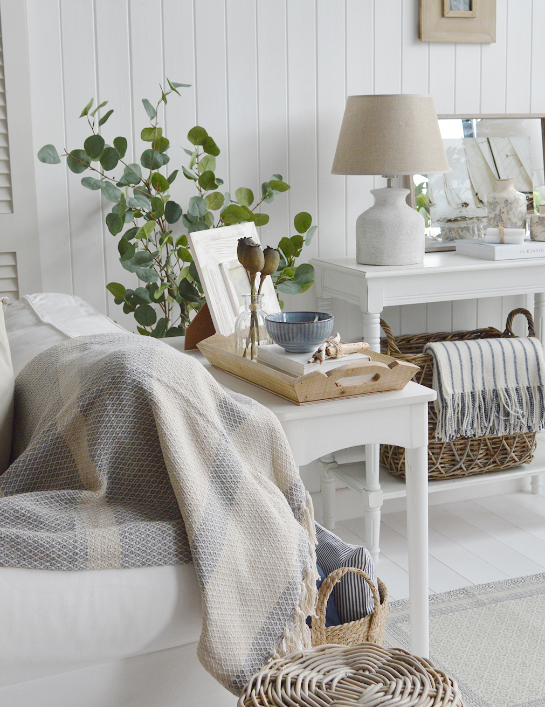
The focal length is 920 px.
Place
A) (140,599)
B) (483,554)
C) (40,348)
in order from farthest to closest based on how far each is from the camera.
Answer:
(483,554) > (40,348) > (140,599)

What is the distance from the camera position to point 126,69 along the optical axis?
255cm

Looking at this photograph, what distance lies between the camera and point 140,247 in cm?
266

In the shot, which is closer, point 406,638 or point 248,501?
point 248,501

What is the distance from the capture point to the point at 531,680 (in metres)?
2.04

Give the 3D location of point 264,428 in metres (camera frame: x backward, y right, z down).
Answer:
(-1.37, -0.01, 0.11)

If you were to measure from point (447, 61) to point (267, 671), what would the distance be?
2.26 metres

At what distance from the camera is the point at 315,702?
1075mm

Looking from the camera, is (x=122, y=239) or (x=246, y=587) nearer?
(x=246, y=587)

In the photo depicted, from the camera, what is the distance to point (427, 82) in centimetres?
289

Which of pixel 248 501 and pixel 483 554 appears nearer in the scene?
pixel 248 501

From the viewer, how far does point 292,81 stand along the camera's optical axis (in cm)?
274

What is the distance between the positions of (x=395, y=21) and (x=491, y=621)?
178cm

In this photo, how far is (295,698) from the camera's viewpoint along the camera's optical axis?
1.08m

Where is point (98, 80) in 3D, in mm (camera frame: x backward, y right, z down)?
(-2527, -470, -740)

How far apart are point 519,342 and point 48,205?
1.41 metres

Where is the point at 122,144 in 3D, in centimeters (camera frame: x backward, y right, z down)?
(-241, -39, -54)

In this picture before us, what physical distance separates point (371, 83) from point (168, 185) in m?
0.79

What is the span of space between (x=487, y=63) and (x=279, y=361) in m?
1.70

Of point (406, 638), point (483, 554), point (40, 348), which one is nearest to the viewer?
point (40, 348)

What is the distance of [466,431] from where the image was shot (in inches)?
103

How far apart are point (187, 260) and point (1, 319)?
93 cm

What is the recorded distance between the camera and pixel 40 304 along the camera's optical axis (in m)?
1.97
